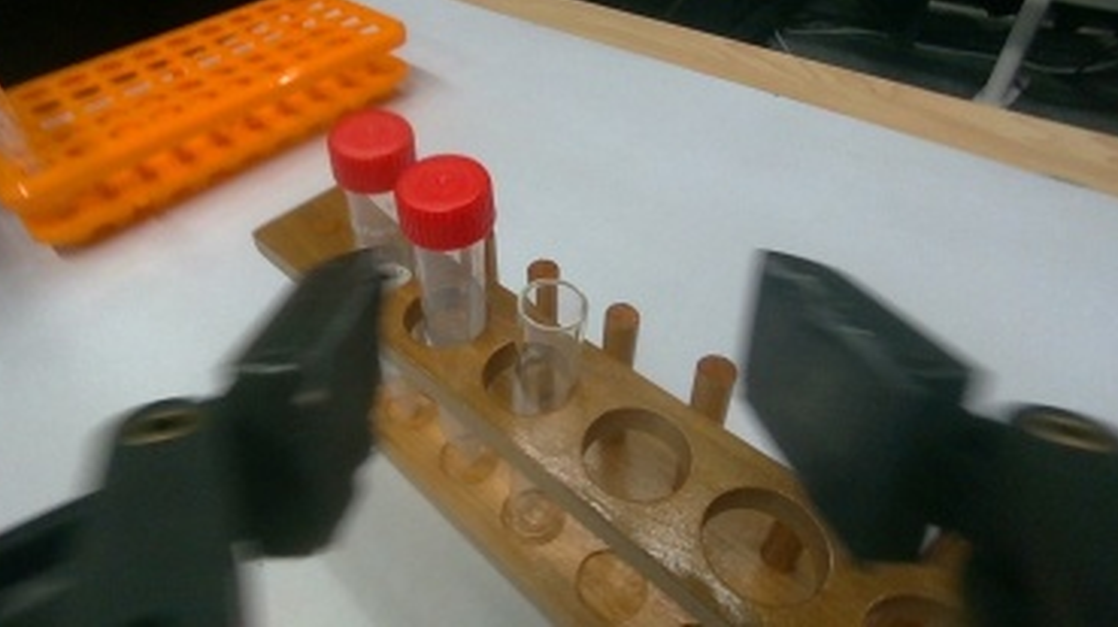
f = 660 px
Q1. If someone dragged the orange rack at (x=159, y=116) to the red cap at (x=443, y=183), would that drag bring the object closer to the camera or farther from it?
A1. closer

Q2. Determine whether the orange rack at (x=159, y=116) must move left or right to become horizontally centred in the image.
A2. right

Q3. For a robot that picked up the orange rack at (x=159, y=116), which way would it carry it to reach the red cap at (x=443, y=183), left or right in the frame?
A3. right

